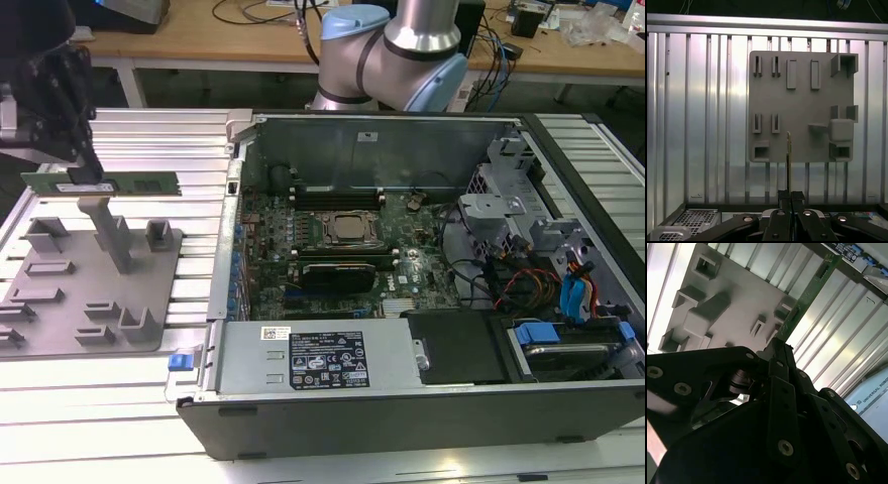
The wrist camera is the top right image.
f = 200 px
[request] Between point <857, 20> and point <801, 144>, which is at greater depth?
[reply] Point <857, 20>.
[request] How far is the fixture at pixel <798, 111> from me, looking through this camera? Roughly is fine.
[reply] Approx. 0.39 m.
[request] Give me the depth of point <674, 74>. Roughly is fine.
[reply] Approx. 0.40 m.
[request] What's the distance to point <739, 204> from the camera position? Roughly is fine.
[reply] Approx. 0.38 m.
[request] The fixture at pixel <798, 111> to point <674, 74>, how far? Roughly is fine.
[reply] Approx. 0.25 m.
